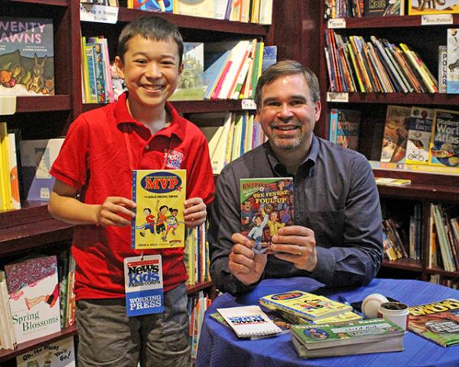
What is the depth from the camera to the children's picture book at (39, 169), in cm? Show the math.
Edges: (41, 139), (41, 202)
True size across the line of sight ≈ 25.9 cm
Apparent size = 202 - 139 = 63 px
Focal length ≈ 640 px
Distance = focal length * true size / apparent size = 640 * 25.9 / 63 = 263.1 cm
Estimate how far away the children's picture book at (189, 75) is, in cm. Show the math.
Edges: (187, 42), (187, 100)
True size across the line of sight ≈ 29.4 cm
Apparent size = 100 - 42 = 58 px
Distance = focal length * true size / apparent size = 640 * 29.4 / 58 = 324.4 cm
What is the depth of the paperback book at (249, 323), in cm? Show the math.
Edges: (217, 309), (281, 331)
True size across the line of sight ≈ 18.4 cm
Apparent size = sqrt((281 - 217)^2 + (331 - 309)^2) = 68 px
Distance = focal length * true size / apparent size = 640 * 18.4 / 68 = 173.2 cm
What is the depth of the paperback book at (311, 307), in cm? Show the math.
Edges: (259, 300), (352, 309)
True size across the line of sight ≈ 25.8 cm
Apparent size = sqrt((352 - 259)^2 + (309 - 300)^2) = 93 px
Distance = focal length * true size / apparent size = 640 * 25.8 / 93 = 177.5 cm
